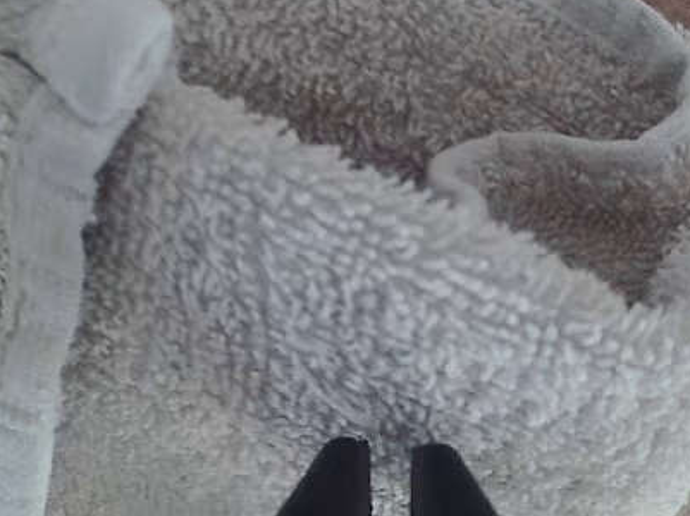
Find the depth of pixel (537, 198). [cm] Roughly is fine. Reply in plain English. -> Approximately 13 cm.
Find the depth of pixel (537, 141). [cm] Roughly is fine. Reply in plain English. -> Approximately 13 cm.
Find the depth of pixel (370, 112). [cm] Roughly is fine. Reply in plain English. -> Approximately 14 cm.
Find the depth of pixel (591, 174). [cm] Roughly is fine. Reply in plain English. -> Approximately 12 cm.
Find the depth of pixel (498, 159). [cm] Roughly is fine. Reply in plain English. -> Approximately 13 cm.
Find the depth of pixel (603, 79). [cm] Roughly is fine. Reply in plain English. -> Approximately 13 cm.
how far away is pixel (611, 79) from the camera in this shot
[cm] Roughly is fine. Reply in plain English. -> Maybe 13 cm.
Let me check the distance from pixel (537, 198) to pixel (603, 79). [cm] Roughly is fine. Reply in plain English. -> About 2 cm, straight-line.
